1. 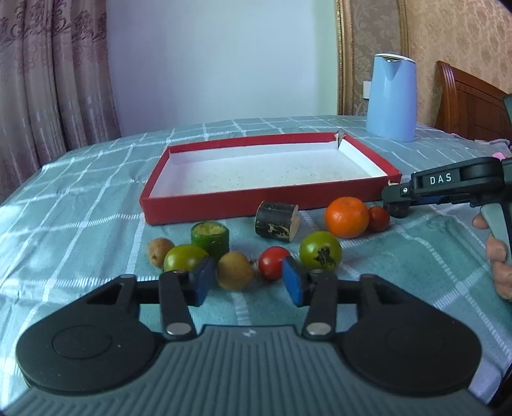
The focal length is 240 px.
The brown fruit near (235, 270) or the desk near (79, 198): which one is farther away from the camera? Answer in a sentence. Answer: The desk lies farther out.
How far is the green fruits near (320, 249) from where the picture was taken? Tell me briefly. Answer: About 166 millimeters.
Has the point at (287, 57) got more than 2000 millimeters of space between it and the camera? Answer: no
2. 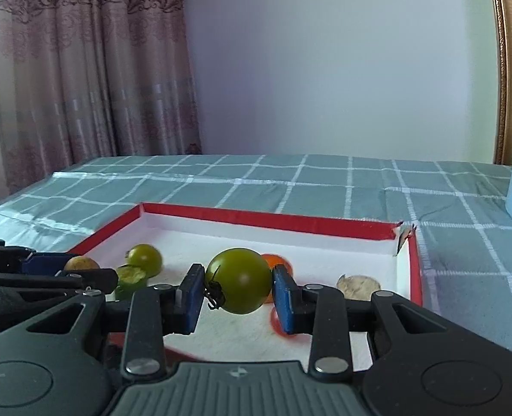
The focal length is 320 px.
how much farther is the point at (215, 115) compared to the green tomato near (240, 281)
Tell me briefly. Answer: About 1247 millimeters.
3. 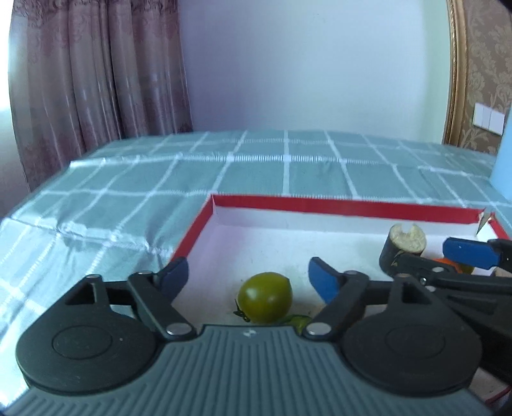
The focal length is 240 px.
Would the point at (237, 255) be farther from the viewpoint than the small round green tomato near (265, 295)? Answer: yes
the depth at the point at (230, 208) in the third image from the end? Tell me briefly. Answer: Maybe 248 millimeters.
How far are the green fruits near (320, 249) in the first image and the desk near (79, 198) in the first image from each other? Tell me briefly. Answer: ~357 millimeters
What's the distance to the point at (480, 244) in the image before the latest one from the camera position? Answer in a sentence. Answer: The point at (480, 244) in the image before the latest one sits about 309 millimeters away.
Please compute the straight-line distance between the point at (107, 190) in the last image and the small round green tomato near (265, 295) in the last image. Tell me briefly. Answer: Somewhere around 314 millimeters.
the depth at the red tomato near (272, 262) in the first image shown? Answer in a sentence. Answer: Its depth is about 168 millimeters.
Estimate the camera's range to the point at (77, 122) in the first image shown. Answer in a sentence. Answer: The camera is 839 millimeters from the point at (77, 122) in the first image shown.
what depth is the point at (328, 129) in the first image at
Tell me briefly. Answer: Around 587 millimeters.
